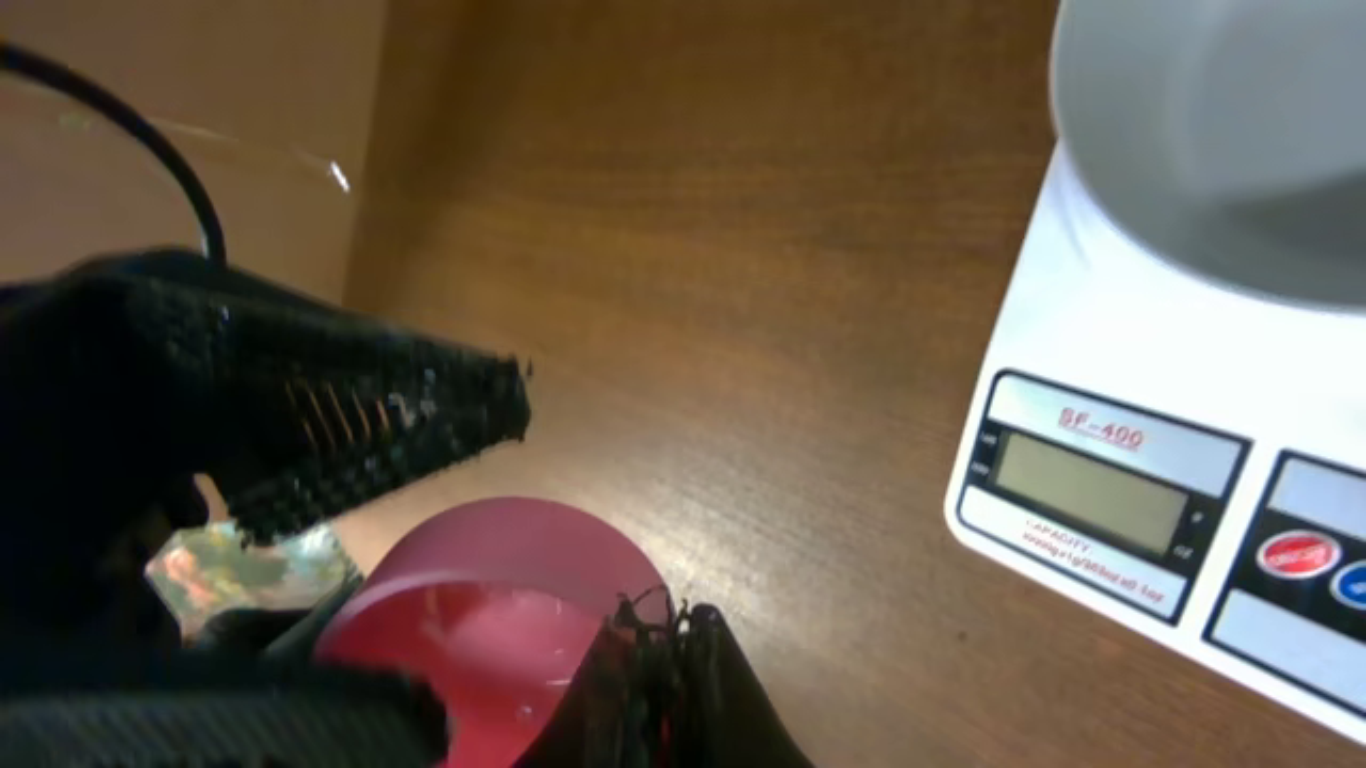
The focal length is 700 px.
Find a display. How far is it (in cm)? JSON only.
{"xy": [1093, 491], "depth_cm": 20.5}
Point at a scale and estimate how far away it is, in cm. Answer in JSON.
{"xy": [1160, 483], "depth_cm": 19.2}
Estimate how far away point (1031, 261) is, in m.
0.218
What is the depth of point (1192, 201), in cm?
16.3
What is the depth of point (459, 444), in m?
0.141
